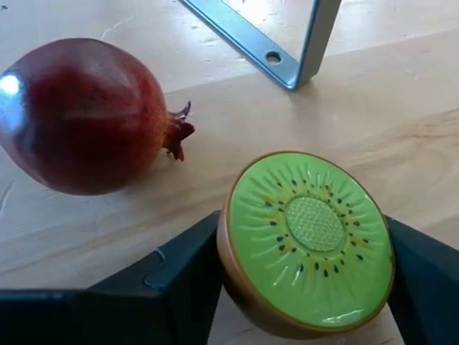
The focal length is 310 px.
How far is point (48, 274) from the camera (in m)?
0.10
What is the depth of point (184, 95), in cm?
13.2
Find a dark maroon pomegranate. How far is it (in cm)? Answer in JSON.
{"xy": [84, 123], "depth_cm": 8.1}
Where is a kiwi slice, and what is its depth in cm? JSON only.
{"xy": [307, 233], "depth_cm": 7.9}
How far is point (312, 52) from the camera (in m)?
0.12
